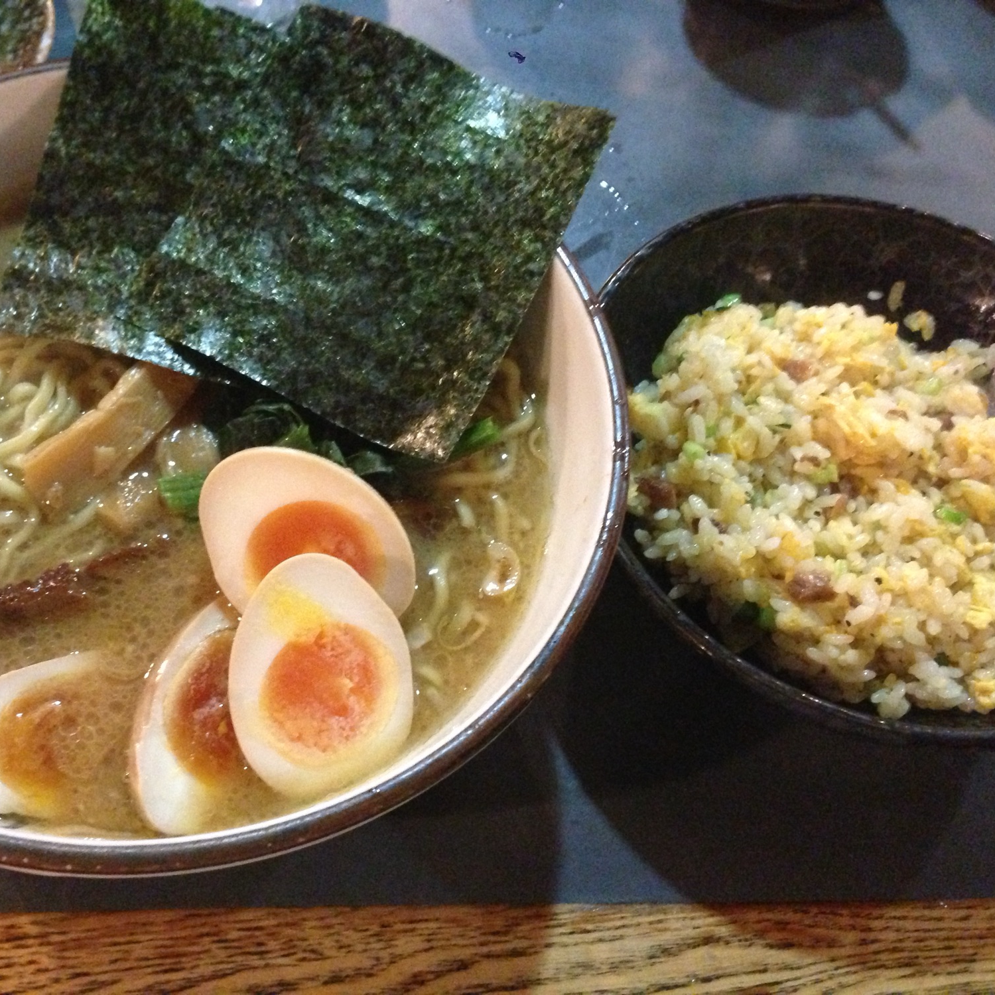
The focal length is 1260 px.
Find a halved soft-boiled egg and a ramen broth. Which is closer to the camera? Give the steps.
Halved soft-boiled egg: at (318, 678), depth ≈ 26.9 cm
Ramen broth: at (125, 613), depth ≈ 30.1 cm
Depths: 26.9 < 30.1
Closer: halved soft-boiled egg
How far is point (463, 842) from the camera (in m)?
0.290
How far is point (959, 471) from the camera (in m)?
0.314
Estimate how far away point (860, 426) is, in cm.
31.0
